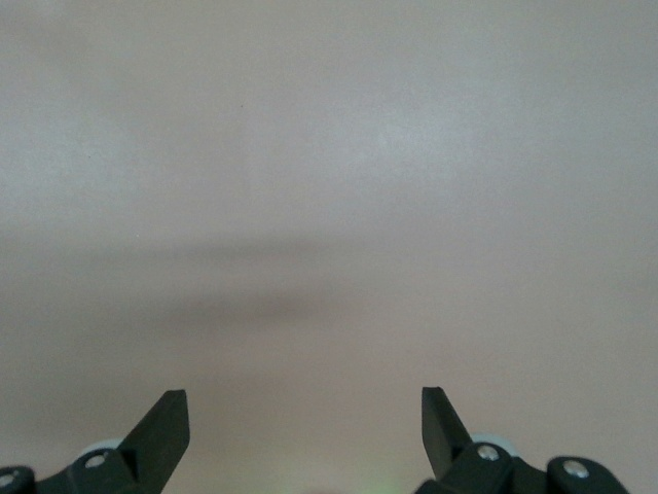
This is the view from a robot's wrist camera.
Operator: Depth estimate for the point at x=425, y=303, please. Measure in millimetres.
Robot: 629
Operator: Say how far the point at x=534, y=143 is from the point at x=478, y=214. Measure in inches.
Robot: 5.1
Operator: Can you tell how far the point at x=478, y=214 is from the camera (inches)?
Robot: 23.7
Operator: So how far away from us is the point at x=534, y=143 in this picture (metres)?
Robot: 0.583
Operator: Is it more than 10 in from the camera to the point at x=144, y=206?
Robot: Yes
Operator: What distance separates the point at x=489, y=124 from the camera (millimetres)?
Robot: 580
